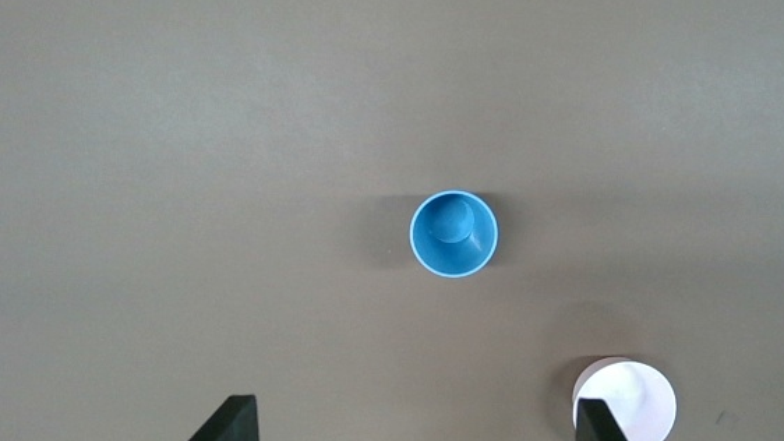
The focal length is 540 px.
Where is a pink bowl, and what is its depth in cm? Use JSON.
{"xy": [628, 402], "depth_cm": 64.4}
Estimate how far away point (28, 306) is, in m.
0.61
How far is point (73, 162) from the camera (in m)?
0.59
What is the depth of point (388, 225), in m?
0.62
